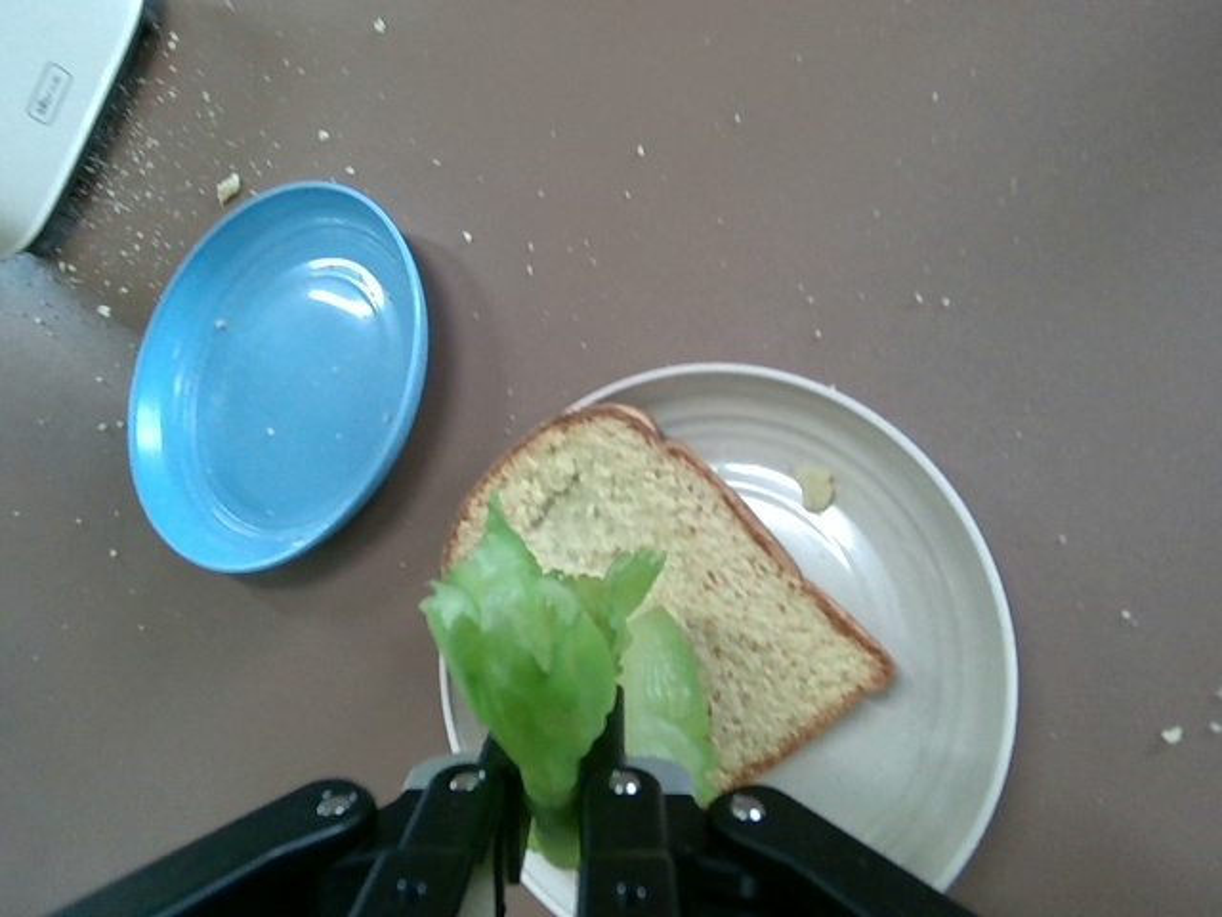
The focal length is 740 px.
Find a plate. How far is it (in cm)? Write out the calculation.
Pixel: (277, 383)
Edges: (189, 558), (368, 199)
Span in pixels = sqrt((368 - 189)^2 + (558 - 199)^2) = 401 px
Actual span: about 19.6 cm
Distance from the camera = focal length * actual span / span in pixels = 740 * 19.6 / 401 = 36.2 cm
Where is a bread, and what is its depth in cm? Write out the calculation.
Pixel: (596, 488)
Edges: (504, 456), (831, 722)
Span in pixels = sqrt((831 - 504)^2 + (722 - 456)^2) = 422 px
Actual span: about 14.4 cm
Distance from the camera = focal length * actual span / span in pixels = 740 * 14.4 / 422 = 25.3 cm
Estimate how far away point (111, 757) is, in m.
0.391
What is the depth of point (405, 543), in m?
0.339
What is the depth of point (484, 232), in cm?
35.7
